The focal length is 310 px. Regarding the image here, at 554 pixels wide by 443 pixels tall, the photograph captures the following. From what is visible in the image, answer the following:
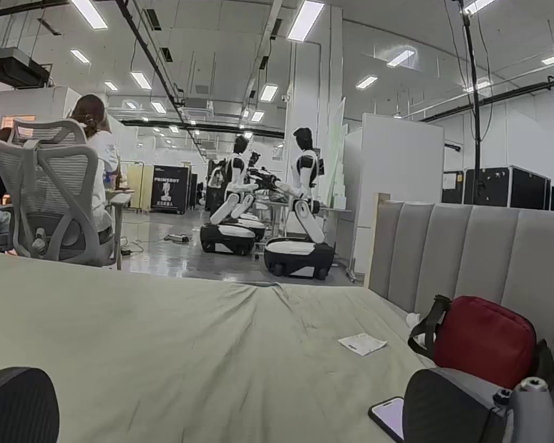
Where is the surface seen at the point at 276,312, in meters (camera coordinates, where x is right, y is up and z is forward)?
(0.002, -0.256, 0.851)

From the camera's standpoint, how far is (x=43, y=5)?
3160 millimetres

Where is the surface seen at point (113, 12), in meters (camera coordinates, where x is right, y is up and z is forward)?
(-3.082, 4.183, 4.595)

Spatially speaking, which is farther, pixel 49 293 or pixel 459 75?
pixel 459 75

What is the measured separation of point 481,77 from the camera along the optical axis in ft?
20.864

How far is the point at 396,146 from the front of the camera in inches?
123.47

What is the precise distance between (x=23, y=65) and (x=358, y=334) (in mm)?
7423

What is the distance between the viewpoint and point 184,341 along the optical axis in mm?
598

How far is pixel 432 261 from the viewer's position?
0.829 m

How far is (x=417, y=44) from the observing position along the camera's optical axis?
6.400 m

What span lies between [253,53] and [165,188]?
385.1 centimetres

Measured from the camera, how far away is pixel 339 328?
77.1cm

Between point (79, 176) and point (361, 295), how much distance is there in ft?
3.877

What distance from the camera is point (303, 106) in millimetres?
5963

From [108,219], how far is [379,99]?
22.850ft

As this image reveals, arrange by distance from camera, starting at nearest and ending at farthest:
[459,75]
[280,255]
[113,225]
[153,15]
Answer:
1. [113,225]
2. [280,255]
3. [153,15]
4. [459,75]

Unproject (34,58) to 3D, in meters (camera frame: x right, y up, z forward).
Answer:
(-5.469, 3.856, 4.950)

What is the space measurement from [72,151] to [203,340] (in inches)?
35.27

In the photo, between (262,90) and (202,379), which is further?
(262,90)

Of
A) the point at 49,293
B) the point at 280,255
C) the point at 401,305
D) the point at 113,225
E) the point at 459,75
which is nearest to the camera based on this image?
the point at 49,293

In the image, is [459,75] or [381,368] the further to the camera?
[459,75]

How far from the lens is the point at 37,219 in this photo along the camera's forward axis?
1.062 meters

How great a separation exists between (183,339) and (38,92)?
294.25 inches
